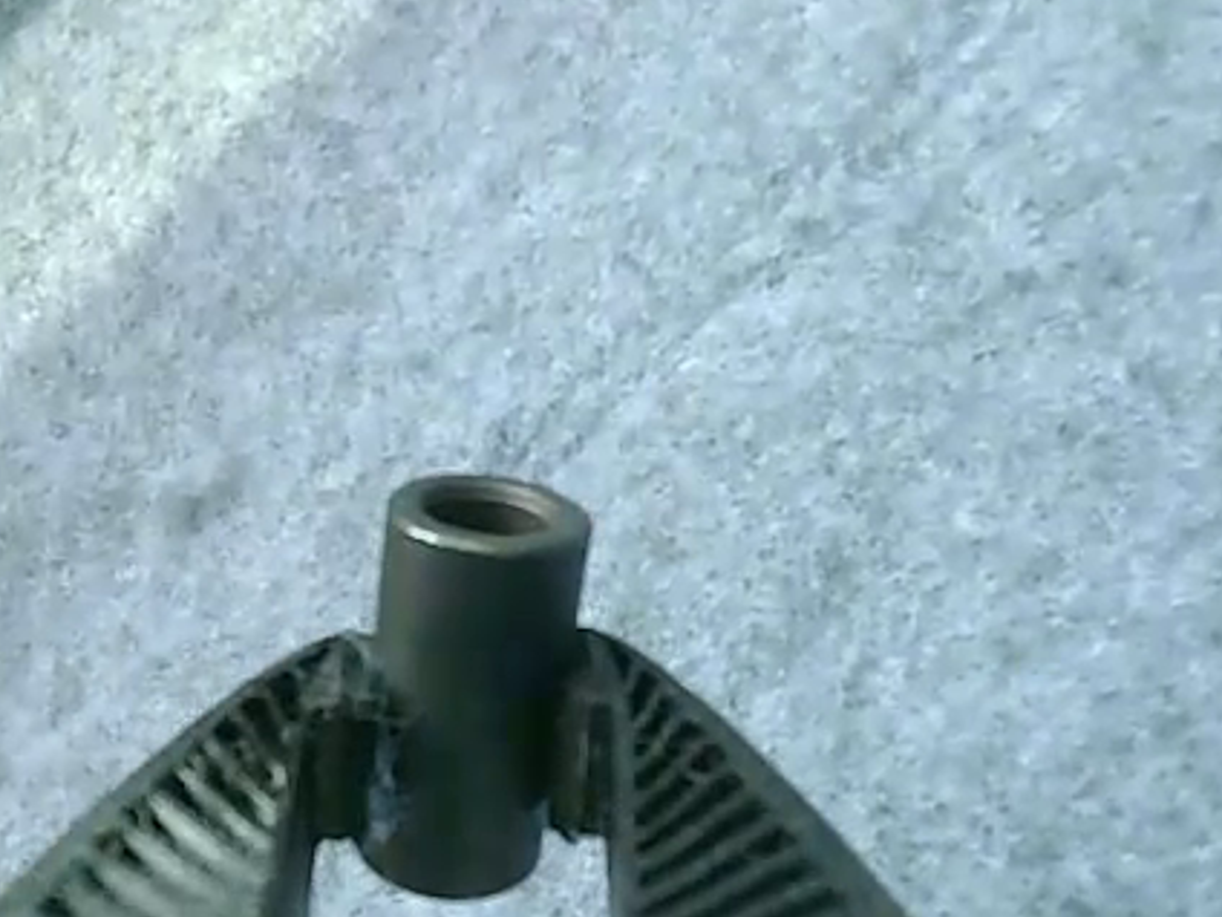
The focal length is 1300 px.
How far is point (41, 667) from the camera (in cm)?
21.5
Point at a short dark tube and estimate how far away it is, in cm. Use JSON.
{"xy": [479, 644], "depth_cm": 10.4}
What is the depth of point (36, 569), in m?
0.220
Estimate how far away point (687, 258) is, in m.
0.189
